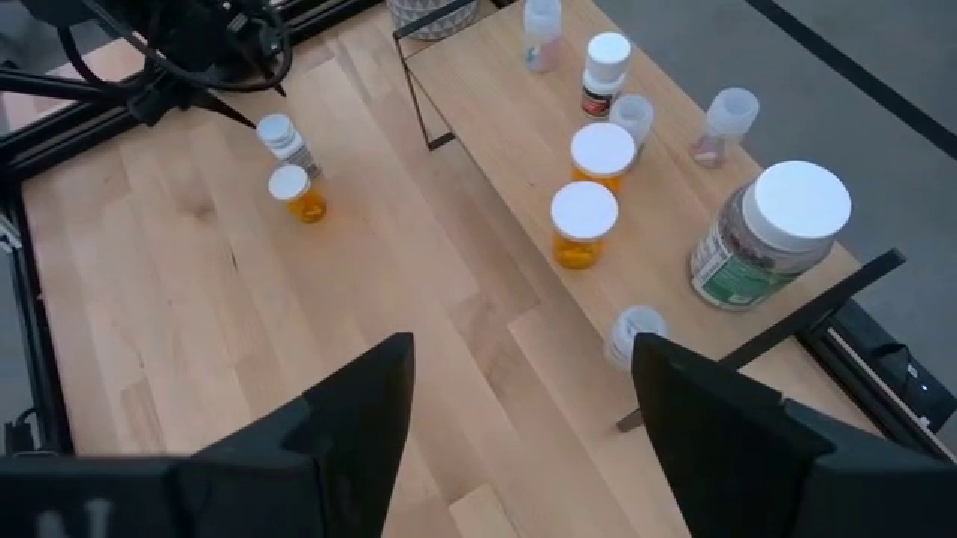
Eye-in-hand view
viewer distance to the white cap at (796, 209) - 27 cm
the white cap at (796, 209) span across - 5 cm
